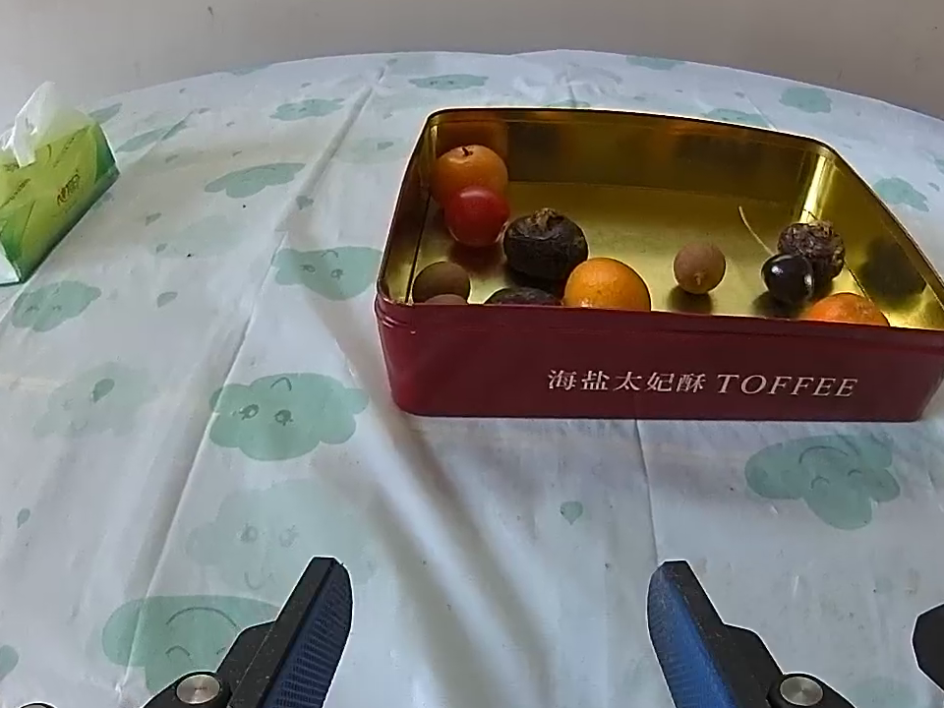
Query: 3 in of clearance, enough for the red round fruit @ (474,214)? True or false?
Result: true
Query: What is the distance between the camera and the dark wrinkled fruit @ (545,245)?
Result: 10.3 in
Query: Please give distance of the brown round fruit @ (463,165) from the dark wrinkled fruit @ (545,245).
Result: 2.9 in
